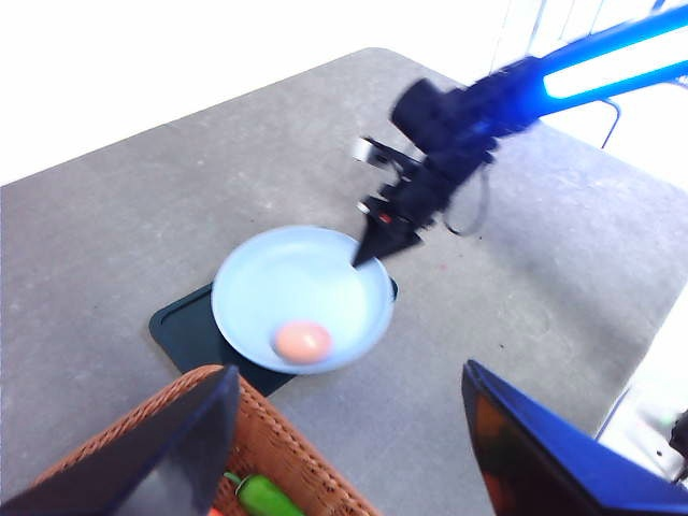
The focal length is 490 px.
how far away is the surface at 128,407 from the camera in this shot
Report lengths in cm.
I'd say 49.9 cm.

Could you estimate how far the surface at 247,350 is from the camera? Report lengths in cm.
Maybe 53.8 cm.

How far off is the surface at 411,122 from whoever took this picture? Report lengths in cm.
Close to 48.4 cm.

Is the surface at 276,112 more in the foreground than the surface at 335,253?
Nope.

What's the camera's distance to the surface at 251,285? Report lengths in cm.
Maybe 61.9 cm.

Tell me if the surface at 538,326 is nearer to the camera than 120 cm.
Yep.

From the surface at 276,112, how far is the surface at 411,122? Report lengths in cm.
Approximately 50.6 cm.

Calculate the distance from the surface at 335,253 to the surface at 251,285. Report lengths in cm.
Just about 12.2 cm.

